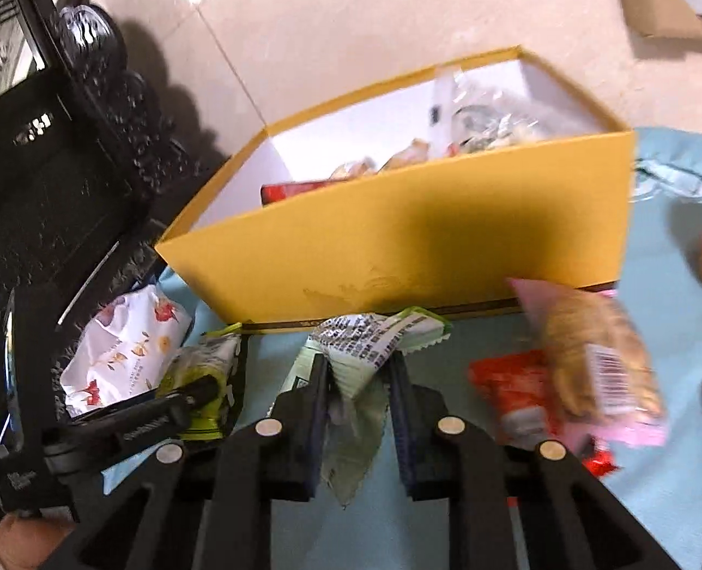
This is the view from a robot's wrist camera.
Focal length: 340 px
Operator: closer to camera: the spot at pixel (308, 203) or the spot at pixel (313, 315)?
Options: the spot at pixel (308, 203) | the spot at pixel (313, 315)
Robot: the spot at pixel (308, 203)
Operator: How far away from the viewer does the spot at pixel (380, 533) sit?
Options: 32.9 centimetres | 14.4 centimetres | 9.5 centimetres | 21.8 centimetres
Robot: 14.4 centimetres
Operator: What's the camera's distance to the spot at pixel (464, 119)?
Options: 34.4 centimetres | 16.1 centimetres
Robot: 16.1 centimetres
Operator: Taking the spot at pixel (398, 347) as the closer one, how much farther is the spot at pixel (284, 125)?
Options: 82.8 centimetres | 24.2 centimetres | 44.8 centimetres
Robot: 24.2 centimetres
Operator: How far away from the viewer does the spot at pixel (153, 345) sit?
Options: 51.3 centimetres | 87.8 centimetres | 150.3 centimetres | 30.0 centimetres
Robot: 30.0 centimetres
